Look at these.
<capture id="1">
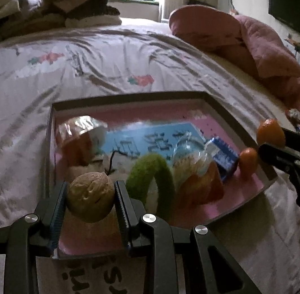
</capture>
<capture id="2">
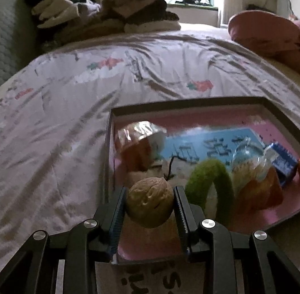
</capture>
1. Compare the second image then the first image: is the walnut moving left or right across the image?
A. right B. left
B.
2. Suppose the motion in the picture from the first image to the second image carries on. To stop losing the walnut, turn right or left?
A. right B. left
A.
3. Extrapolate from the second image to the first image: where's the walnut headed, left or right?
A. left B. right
A.
